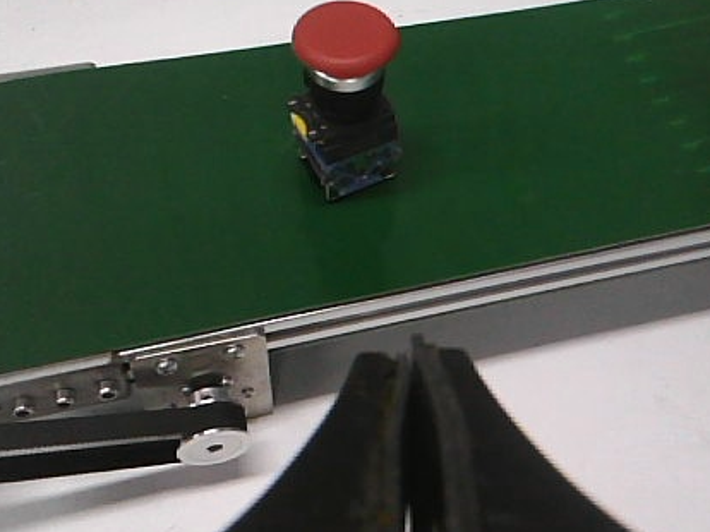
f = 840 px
point column 314, row 108 or point column 263, row 520 in front	point column 263, row 520
3D distance between point column 314, row 108 and point column 100, row 133	10.6 centimeters
depth reading for point column 254, row 362	33.2 centimeters
point column 263, row 520 / point column 439, row 42 distance	36.4 centimeters
point column 155, row 74 depth from viewpoint	39.4 centimeters
nearer of point column 439, row 42 and point column 96, row 501	point column 96, row 501
point column 100, row 133 depth value	37.4 centimeters
